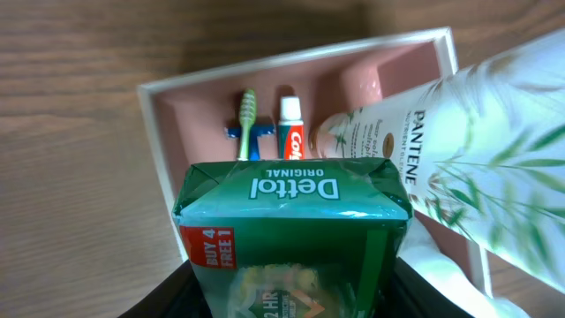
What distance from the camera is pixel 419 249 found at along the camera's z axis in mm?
174

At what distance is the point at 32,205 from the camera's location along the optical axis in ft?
0.733

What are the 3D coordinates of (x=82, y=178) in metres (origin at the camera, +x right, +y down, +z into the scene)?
(-0.163, 0.015, 0.229)

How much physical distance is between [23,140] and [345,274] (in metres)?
0.268

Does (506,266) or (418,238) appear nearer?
(418,238)

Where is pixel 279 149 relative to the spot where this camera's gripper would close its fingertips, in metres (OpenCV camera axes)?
(-0.004, -0.043, 0.161)

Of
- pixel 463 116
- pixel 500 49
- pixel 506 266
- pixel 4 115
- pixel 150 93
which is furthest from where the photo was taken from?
pixel 506 266

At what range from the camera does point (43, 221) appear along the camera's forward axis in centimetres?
22.6

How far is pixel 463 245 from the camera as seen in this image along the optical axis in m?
0.210

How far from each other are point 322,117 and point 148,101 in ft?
0.500

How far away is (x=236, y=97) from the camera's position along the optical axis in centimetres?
24.8

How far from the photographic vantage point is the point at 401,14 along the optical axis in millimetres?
273

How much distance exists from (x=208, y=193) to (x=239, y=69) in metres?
0.126

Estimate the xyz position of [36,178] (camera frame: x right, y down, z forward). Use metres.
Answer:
(-0.195, 0.015, 0.223)

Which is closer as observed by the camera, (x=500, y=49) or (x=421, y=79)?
(x=421, y=79)

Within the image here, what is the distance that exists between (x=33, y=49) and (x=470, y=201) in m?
0.301

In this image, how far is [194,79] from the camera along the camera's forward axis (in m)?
0.169

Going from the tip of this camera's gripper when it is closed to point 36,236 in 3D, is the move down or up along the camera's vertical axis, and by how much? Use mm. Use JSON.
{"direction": "down", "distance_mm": 27}

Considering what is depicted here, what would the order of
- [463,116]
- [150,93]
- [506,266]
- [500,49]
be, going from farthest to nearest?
1. [506,266]
2. [500,49]
3. [150,93]
4. [463,116]

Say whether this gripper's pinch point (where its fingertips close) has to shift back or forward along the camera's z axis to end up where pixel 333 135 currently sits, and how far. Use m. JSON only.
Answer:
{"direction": "forward", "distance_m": 0.109}

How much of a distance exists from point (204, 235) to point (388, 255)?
0.131ft

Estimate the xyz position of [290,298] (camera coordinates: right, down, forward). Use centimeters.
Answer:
(0.1, 3.3, 6.8)

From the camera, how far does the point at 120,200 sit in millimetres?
236

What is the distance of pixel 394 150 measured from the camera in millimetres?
142

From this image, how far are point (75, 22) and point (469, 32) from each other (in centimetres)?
35.8

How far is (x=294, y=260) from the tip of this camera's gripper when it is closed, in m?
0.034

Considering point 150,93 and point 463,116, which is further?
point 150,93
